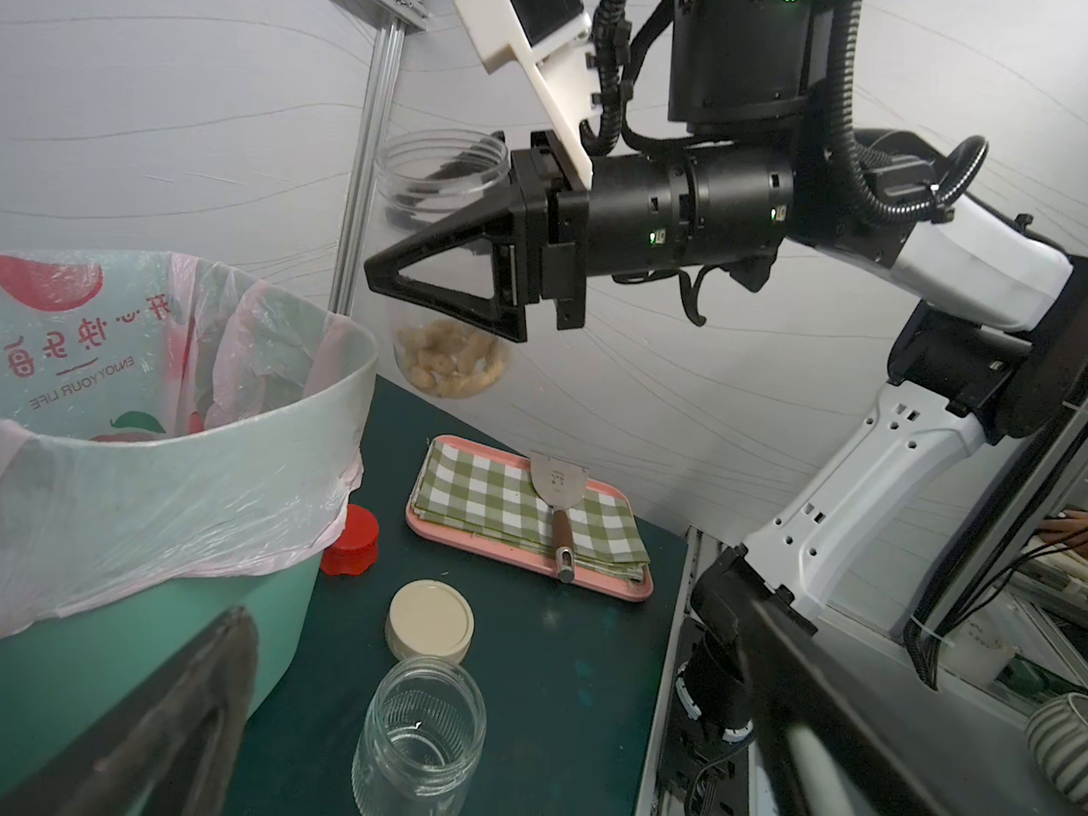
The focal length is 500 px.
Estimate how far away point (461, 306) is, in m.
0.212
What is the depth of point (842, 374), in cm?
63.9
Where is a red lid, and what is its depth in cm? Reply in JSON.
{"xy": [351, 556], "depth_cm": 47.4}
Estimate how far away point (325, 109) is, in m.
0.787
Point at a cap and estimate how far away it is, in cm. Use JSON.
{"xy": [428, 612], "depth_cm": 45.1}
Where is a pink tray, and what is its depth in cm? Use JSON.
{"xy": [458, 538], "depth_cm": 56.7}
